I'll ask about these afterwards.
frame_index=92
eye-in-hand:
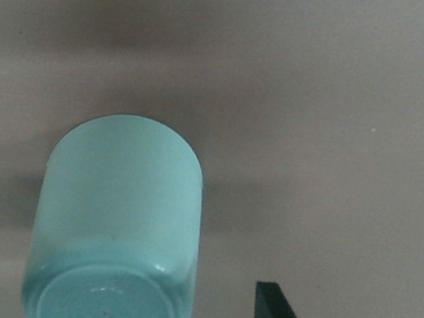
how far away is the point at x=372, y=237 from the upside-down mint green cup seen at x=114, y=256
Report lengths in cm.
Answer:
about 16.0 cm
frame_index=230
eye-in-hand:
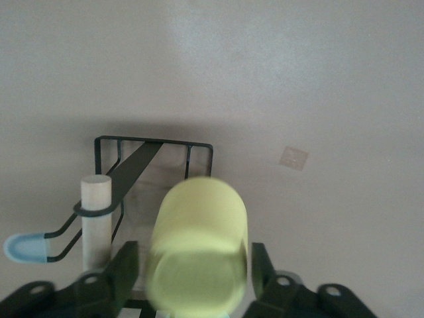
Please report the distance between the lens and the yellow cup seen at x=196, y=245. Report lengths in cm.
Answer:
about 12.7 cm
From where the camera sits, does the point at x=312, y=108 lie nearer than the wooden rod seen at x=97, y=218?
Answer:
no
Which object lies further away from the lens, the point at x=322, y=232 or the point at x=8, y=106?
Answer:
the point at x=322, y=232
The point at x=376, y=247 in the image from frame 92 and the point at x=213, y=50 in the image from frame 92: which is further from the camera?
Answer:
the point at x=376, y=247 in the image from frame 92
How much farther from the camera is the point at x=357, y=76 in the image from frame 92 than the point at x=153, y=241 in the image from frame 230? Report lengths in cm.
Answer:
6.2 cm
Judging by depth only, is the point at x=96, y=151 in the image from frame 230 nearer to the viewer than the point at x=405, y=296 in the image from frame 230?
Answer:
yes
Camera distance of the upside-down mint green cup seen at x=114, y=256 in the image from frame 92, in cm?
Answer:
about 12.8 cm
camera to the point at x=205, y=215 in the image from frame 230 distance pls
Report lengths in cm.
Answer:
about 14.9 cm
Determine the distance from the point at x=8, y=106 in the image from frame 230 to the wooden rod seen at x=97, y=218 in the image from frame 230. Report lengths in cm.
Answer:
about 25.4 cm
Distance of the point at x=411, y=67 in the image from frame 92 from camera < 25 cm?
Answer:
yes
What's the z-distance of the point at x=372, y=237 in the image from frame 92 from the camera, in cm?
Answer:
about 24.4 cm
